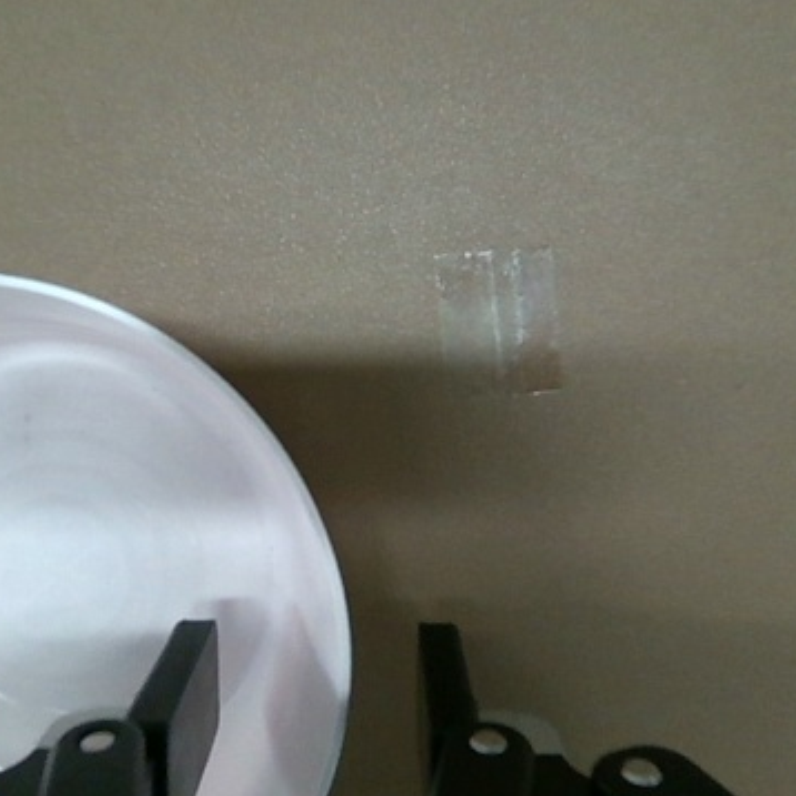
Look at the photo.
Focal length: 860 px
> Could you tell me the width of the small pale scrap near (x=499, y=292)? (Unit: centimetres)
My estimate is 2.3 cm.
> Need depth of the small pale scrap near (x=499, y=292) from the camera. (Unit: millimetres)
Its depth is about 171 mm.
